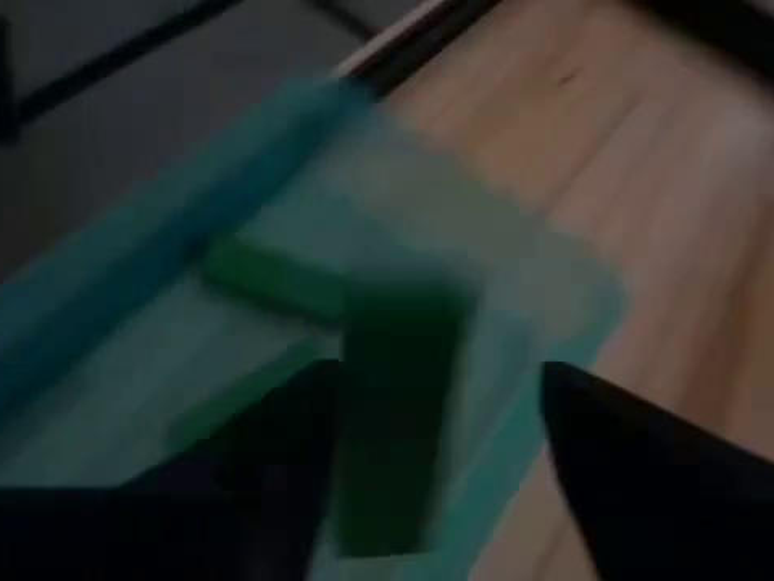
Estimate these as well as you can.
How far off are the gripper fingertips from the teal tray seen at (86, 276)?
I'd put it at 0.165 m.

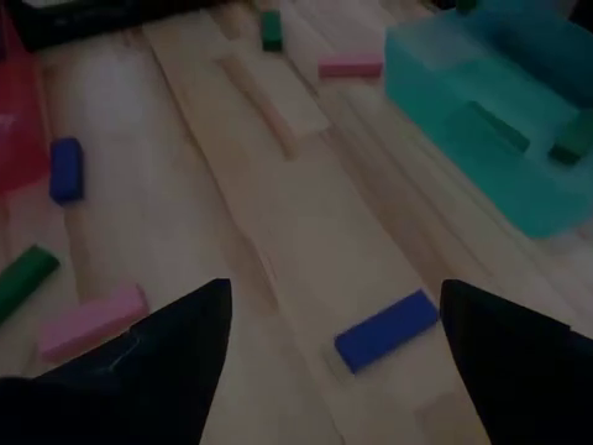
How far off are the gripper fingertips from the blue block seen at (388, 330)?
I'd put it at 0.188 m.

